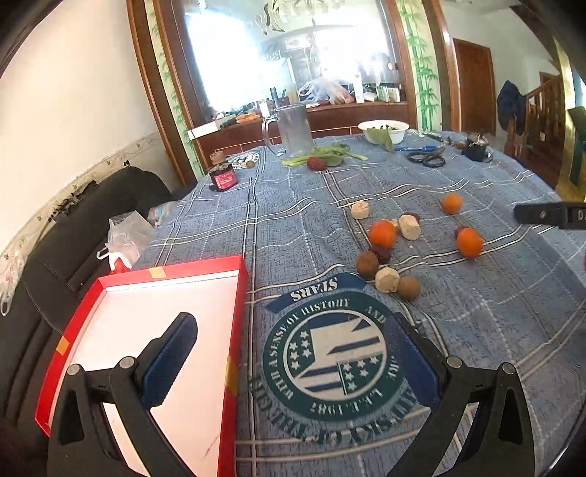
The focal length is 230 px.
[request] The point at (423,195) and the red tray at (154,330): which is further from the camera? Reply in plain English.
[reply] The point at (423,195) is deeper.
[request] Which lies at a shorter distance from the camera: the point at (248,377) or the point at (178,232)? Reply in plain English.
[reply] Closer: the point at (248,377)
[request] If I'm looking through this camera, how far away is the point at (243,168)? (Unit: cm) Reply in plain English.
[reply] It's 59.4 cm away.
